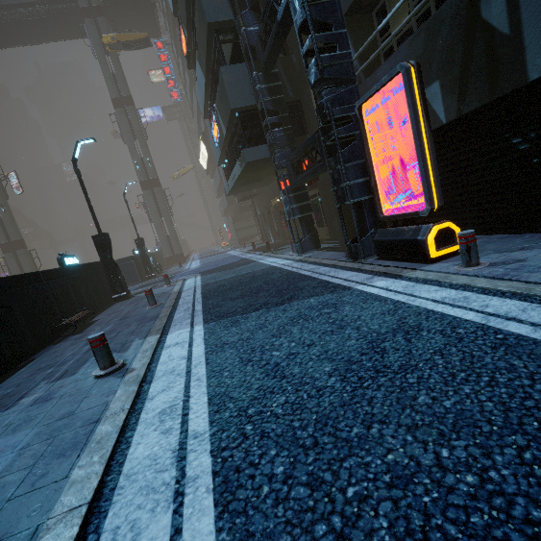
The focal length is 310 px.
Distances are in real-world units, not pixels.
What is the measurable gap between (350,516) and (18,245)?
4219 centimetres

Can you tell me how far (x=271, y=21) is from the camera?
9653 mm

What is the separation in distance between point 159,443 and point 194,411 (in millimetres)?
415

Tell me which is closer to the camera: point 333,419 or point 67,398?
point 333,419

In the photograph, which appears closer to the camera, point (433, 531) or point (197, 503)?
point (433, 531)

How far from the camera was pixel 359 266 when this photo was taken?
7.06 metres

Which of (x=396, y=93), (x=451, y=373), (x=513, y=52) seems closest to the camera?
(x=451, y=373)

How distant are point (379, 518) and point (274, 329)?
10.3 feet

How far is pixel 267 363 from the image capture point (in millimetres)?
3467

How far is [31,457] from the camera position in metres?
2.90

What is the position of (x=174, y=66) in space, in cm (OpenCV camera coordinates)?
(-1856, -3946, 6115)

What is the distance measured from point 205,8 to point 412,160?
9.61 m

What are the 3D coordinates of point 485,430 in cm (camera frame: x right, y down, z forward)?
(128, 95, 177)

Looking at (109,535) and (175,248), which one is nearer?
(109,535)

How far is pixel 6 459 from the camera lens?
299 centimetres

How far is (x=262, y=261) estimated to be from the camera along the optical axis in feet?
45.1

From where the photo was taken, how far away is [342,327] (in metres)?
3.90

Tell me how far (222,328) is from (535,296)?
431cm

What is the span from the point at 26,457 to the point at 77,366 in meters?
2.81

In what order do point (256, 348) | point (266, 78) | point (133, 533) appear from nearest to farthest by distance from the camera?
point (133, 533), point (256, 348), point (266, 78)

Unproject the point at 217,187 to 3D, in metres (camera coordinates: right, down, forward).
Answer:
(-7.08, -11.11, 41.99)

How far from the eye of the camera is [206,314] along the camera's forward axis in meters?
6.69

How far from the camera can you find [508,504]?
1.35 metres
